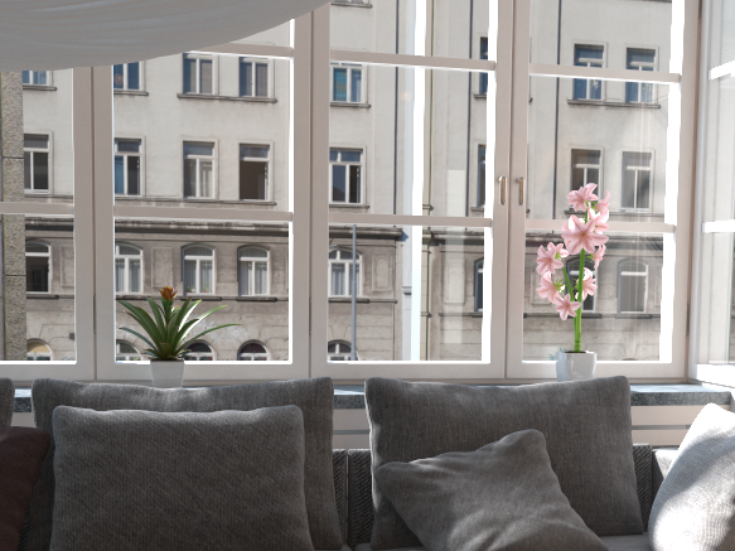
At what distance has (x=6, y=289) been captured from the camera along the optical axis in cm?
5717

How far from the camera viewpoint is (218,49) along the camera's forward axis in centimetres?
371

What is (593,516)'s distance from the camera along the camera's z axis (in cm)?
313

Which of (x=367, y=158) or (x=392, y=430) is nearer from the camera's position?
(x=392, y=430)

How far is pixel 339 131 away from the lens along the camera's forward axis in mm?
57504

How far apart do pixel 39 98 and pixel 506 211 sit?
57743mm

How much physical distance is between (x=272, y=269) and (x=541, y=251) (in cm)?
5421

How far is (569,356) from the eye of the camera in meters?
3.70

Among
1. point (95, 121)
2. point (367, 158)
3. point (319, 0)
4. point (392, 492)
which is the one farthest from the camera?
point (367, 158)

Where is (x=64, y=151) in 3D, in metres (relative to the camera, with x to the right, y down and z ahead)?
(-15.28, -6.16, 58.44)

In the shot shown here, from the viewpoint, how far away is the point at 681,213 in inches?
157

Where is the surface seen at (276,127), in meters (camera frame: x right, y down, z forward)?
(-4.55, -7.40, 57.88)

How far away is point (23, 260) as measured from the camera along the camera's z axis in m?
57.3

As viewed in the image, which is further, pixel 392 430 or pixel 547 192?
pixel 547 192

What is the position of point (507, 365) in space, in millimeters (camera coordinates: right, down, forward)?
(490, 313, 3875)

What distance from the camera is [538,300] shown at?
174 ft

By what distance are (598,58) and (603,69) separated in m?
50.7

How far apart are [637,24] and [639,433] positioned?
51.5 metres

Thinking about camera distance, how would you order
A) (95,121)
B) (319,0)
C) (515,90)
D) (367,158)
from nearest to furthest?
(319,0) < (95,121) < (515,90) < (367,158)

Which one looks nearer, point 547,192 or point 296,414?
point 296,414

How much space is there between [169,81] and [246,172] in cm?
592

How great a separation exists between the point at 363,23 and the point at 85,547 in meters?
56.1

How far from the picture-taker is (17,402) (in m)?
3.27
